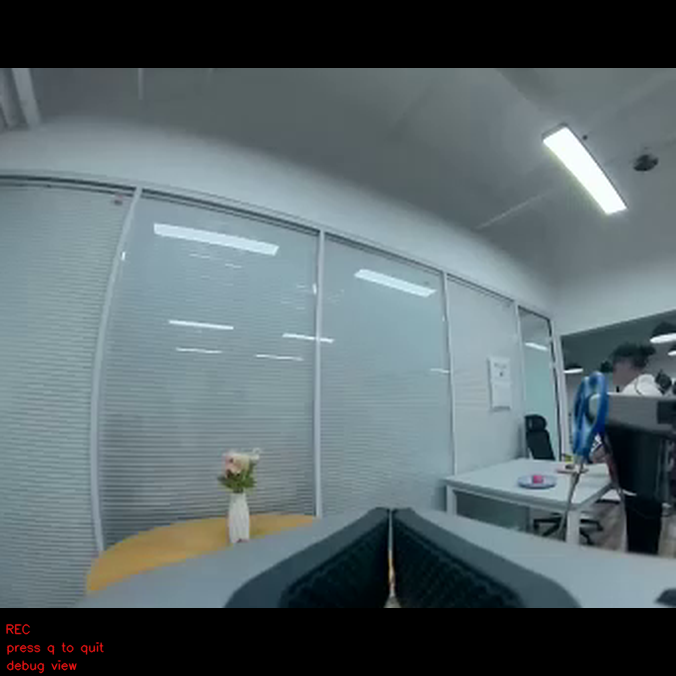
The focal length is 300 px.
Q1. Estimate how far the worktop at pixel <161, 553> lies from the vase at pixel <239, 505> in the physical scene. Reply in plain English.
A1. About 0.34 m apart.

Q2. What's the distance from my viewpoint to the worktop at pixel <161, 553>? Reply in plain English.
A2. Somewhere near 0.81 m.

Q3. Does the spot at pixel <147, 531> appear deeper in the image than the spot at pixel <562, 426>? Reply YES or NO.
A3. NO

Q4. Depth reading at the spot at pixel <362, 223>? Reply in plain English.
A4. The depth is 2.07 m.

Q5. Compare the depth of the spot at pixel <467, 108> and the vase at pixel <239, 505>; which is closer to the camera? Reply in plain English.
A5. The vase at pixel <239, 505> is closest.

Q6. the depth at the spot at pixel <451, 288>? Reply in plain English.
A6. 2.35 m.

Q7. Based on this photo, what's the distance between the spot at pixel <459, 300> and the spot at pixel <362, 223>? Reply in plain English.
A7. My estimate is 1.02 m.

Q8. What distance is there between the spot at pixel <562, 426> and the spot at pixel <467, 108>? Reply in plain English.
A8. Looks like 3.48 m.

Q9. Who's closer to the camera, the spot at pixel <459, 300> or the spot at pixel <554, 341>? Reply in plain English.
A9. The spot at pixel <459, 300> is in front.

